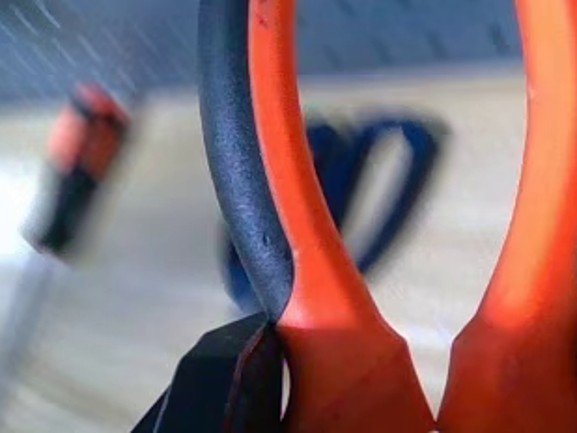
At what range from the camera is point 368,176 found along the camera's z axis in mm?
271

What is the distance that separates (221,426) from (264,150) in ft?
0.114

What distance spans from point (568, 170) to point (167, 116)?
0.333 m

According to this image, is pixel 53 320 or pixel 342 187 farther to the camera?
pixel 53 320

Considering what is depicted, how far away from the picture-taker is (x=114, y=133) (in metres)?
0.408

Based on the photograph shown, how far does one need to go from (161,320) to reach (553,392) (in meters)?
0.242

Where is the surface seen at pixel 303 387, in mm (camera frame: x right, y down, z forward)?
(2, 20, 86)

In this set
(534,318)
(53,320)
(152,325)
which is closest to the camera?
(534,318)

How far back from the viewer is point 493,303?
88mm

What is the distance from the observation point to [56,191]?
39.1 cm

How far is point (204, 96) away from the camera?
3.76 inches

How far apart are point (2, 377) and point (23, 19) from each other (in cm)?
19.0

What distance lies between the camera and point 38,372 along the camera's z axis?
35.1 centimetres

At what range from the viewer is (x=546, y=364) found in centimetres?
8.4

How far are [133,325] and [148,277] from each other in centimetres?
2.3

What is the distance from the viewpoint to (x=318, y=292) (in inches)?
3.39

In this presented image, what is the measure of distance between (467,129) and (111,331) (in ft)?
0.586

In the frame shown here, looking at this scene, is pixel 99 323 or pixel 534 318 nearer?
pixel 534 318

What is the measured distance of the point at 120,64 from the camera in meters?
0.404

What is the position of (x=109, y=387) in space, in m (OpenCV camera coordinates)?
(-0.074, 0.071, 0.310)

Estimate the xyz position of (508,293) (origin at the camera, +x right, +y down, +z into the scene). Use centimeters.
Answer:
(2.7, 0.9, 8.7)

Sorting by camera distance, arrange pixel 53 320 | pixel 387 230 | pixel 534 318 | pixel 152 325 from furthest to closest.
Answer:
pixel 53 320 → pixel 152 325 → pixel 387 230 → pixel 534 318
